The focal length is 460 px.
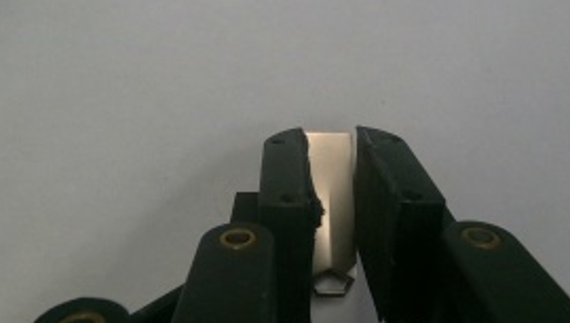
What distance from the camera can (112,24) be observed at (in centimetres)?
12.1

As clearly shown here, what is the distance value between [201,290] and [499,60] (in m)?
0.105

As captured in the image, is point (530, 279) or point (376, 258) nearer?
point (530, 279)

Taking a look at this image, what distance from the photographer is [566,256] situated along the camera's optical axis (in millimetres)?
113

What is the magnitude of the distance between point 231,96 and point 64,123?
0.042 metres

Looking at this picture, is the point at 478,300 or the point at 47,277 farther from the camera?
the point at 47,277

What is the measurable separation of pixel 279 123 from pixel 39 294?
69 millimetres

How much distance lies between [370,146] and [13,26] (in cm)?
9.7

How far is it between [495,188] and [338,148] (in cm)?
4.7

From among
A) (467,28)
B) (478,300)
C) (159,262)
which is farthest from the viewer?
(467,28)

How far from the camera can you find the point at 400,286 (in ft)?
0.261

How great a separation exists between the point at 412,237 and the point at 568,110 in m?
0.077

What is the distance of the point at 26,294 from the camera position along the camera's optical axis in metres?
0.102

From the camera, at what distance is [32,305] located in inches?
4.01

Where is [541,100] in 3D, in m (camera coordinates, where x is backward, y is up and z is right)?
(-0.124, 0.017, 0.069)

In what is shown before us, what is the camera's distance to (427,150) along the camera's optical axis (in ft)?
0.387

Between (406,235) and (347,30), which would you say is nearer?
(406,235)

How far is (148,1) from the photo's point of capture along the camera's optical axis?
12.3cm

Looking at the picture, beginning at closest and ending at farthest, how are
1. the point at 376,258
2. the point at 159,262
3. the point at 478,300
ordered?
the point at 478,300
the point at 376,258
the point at 159,262

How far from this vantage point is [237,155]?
114 millimetres

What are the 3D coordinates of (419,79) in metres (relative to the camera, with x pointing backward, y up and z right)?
(-0.123, 0.022, 0.036)

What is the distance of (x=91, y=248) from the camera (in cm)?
10.6

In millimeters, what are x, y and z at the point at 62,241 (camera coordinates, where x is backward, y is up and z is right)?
(-106, -19, -52)
